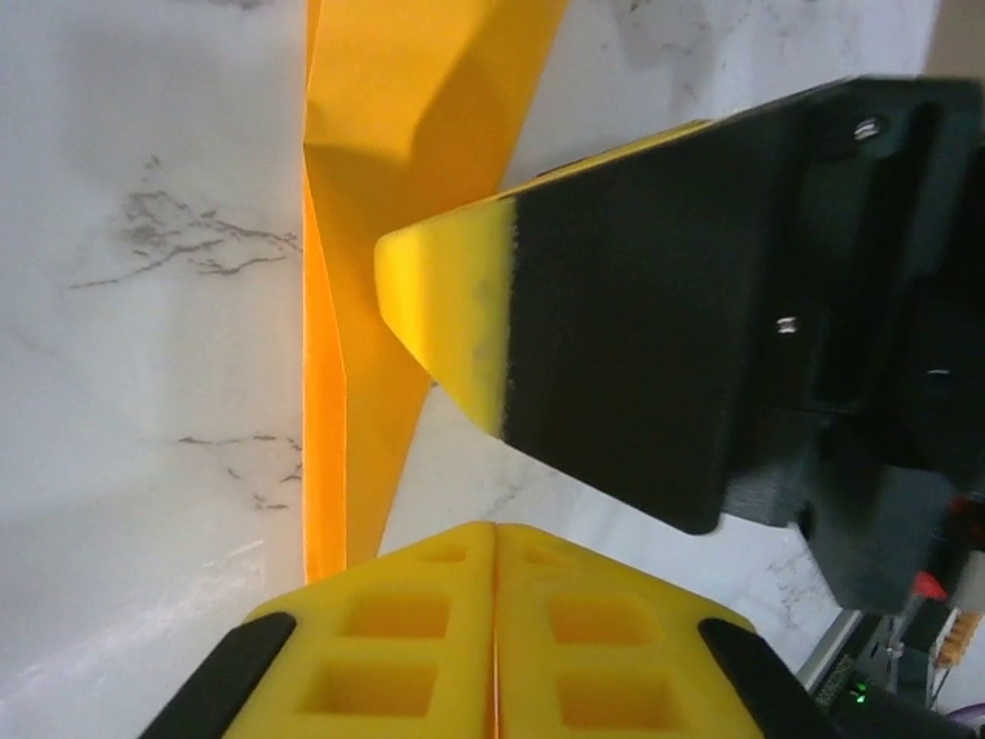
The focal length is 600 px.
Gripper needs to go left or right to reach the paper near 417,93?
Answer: left
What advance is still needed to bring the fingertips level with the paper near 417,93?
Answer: 6.5 centimetres
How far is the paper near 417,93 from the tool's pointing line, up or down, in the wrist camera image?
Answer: 6.1 centimetres up
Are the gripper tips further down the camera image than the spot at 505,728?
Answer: no
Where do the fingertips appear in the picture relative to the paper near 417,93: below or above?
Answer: below
